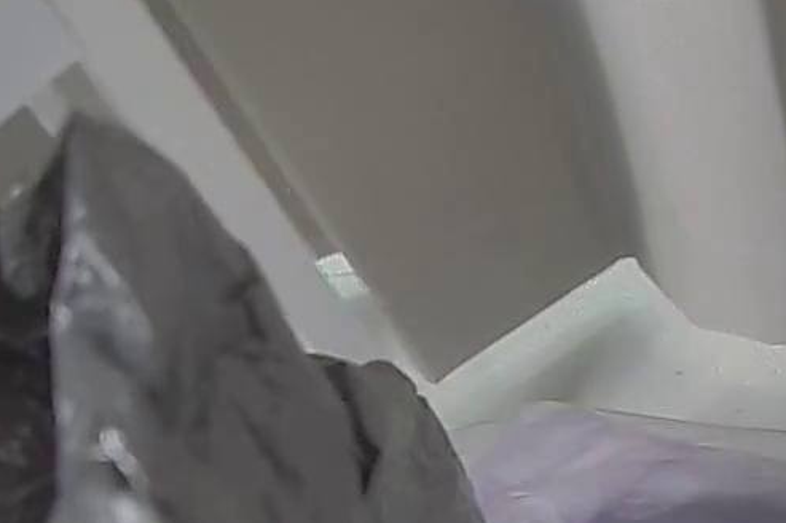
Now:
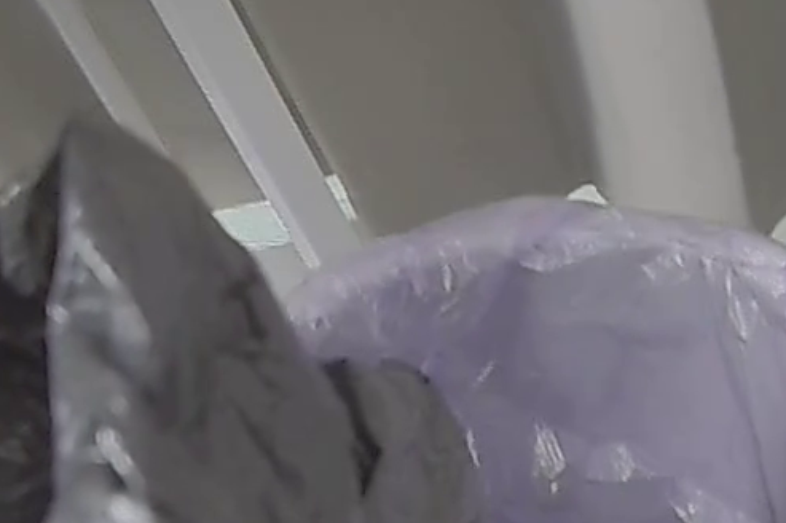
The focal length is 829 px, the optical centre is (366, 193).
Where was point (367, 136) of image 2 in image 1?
[394, 237]
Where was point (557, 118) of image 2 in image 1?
[597, 205]
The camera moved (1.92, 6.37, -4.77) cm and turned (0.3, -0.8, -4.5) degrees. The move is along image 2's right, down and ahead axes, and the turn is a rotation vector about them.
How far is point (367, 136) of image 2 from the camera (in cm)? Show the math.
Match in image 1: (394, 237)
Lens distortion: small
Without the rotation = (394, 237) rotated by (-0.3, 0.8, 4.5) degrees = (402, 244)
Disparity in y = 244 − 136 = 108 px
Pixels from centre = 244 − 193 = 51 px
Depth = (focal length × move down − pixels from centre × move ahead) / disparity = (829 × 6.37 − 51 × (-4.77)) / 108 = (5280.73 − (-243.27)) / 108 = 5524 / 108 = 51.1 cm
